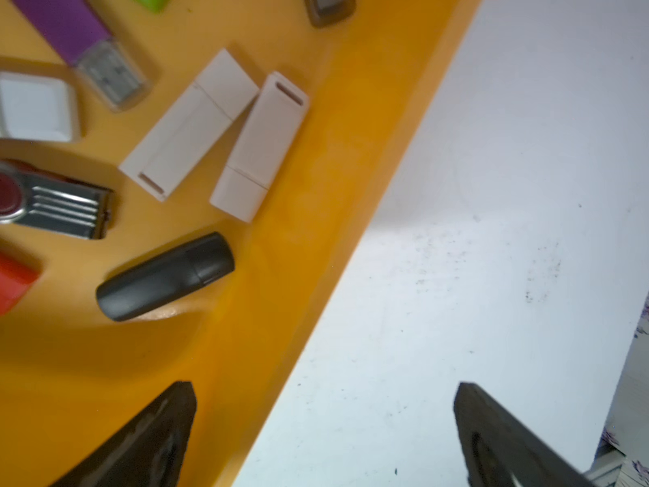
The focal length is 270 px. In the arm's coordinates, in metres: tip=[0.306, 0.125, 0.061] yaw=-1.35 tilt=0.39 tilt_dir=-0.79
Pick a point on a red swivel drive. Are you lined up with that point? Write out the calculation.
Red swivel drive: pixel (33, 201)
Where the gripper would land: (284, 319)
Error right in the picture: about -0.087 m
Error up in the picture: about 0.063 m
Picture right, in the arm's axes = (cos(yaw), sin(yaw)) = (cos(-1.35), sin(-1.35)) = (0.219, -0.976)
Picture up, in the arm's axes = (-sin(yaw), cos(yaw)) = (0.976, 0.219)
Move = error right * picture right + error up * picture up = -0.087 * (0.219, -0.976) + 0.063 * (0.976, 0.219) = (0.042, 0.099) m
New position = tip + move = (0.306, 0.125) + (0.042, 0.099) = (0.348, 0.224) m
Length of the move = sqrt(0.042^2 + 0.099^2) = 0.108 m
Lined up (within 0.02 m)? 0.108 >= 0.02, so no
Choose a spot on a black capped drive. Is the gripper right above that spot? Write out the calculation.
Black capped drive: pixel (165, 275)
Where the gripper would land: (284, 319)
Error right in the picture: about -0.051 m
Error up in the picture: about 0.033 m
Picture right, in the arm's axes = (cos(yaw), sin(yaw)) = (cos(-1.35), sin(-1.35)) = (0.219, -0.976)
Picture up, in the arm's axes = (-sin(yaw), cos(yaw)) = (0.976, 0.219)
Move = error right * picture right + error up * picture up = -0.051 * (0.219, -0.976) + 0.033 * (0.976, 0.219) = (0.021, 0.057) m
New position = tip + move = (0.306, 0.125) + (0.021, 0.057) = (0.327, 0.182) m
Length of the move = sqrt(0.021^2 + 0.057^2) = 0.061 m
Lined up (within 0.02 m)? 0.061 >= 0.02, so no
